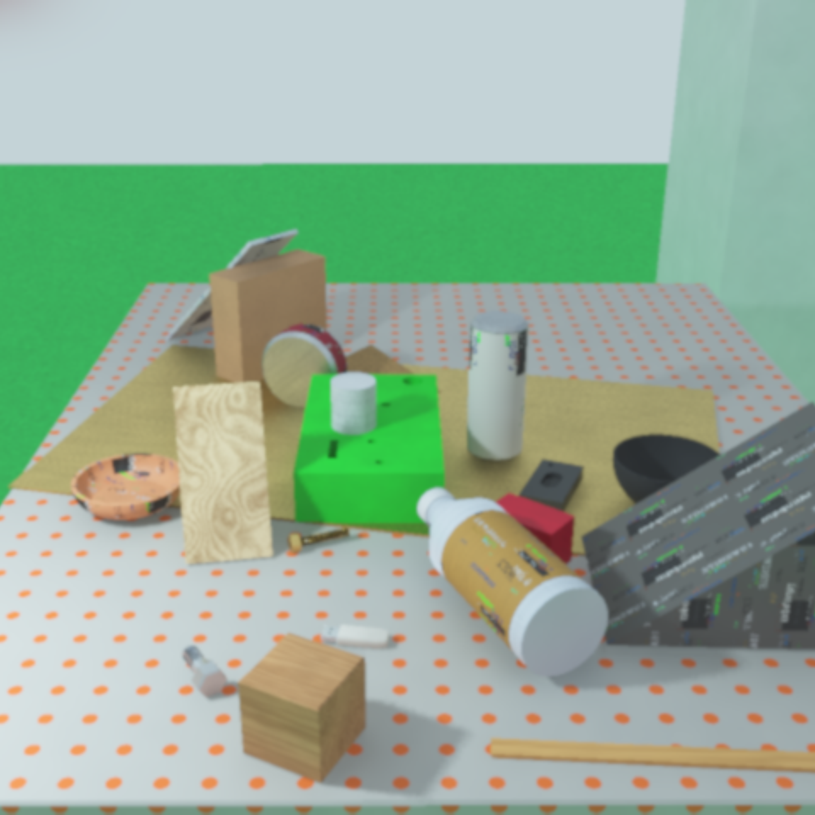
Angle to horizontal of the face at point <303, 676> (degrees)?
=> 0 degrees
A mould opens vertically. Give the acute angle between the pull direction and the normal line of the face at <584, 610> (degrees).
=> 90 degrees
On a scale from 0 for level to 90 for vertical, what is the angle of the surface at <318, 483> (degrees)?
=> 90 degrees
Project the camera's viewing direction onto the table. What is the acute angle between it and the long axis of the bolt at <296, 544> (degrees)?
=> 66 degrees
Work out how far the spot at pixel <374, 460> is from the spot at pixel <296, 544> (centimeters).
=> 10.1 centimetres
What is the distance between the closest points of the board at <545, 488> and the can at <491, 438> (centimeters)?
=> 3.1 centimetres
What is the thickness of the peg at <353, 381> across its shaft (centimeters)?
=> 4.0 centimetres
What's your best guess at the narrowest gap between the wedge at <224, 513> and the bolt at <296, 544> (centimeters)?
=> 1.3 centimetres
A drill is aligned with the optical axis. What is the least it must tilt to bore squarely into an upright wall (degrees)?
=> 24 degrees
